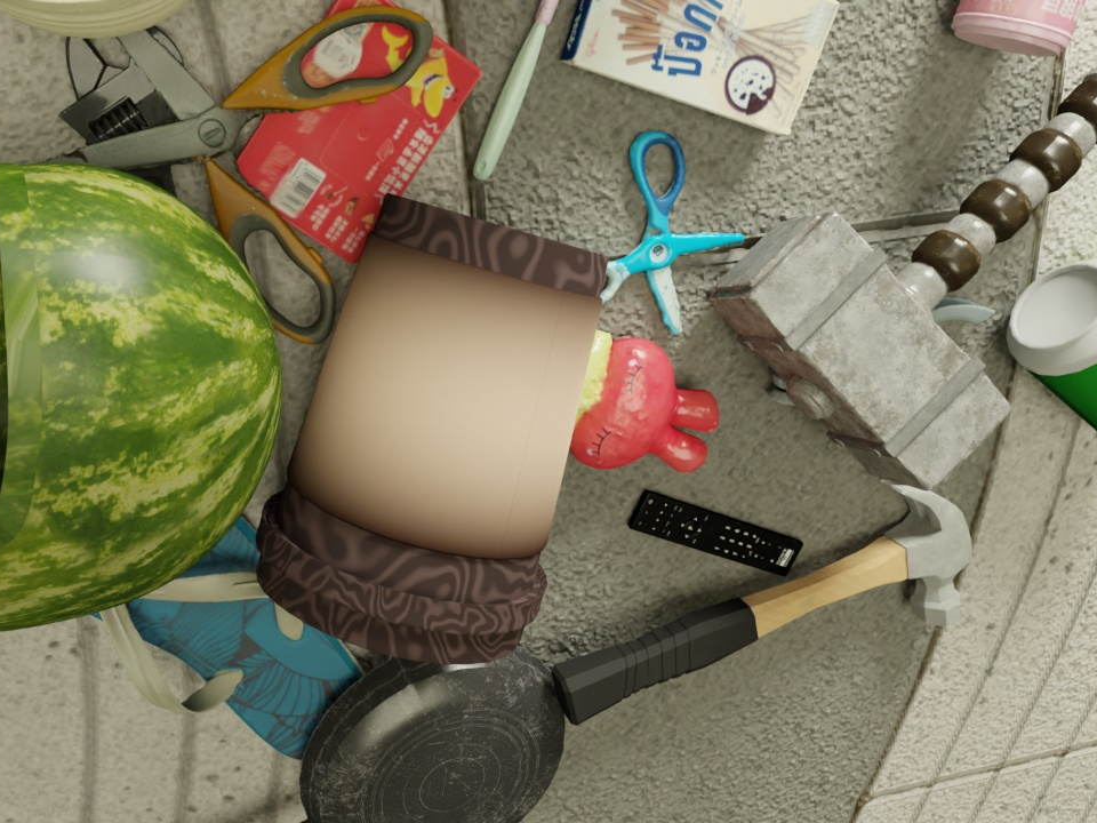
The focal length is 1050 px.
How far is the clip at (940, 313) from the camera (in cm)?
74.2
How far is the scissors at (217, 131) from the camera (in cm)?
57.0
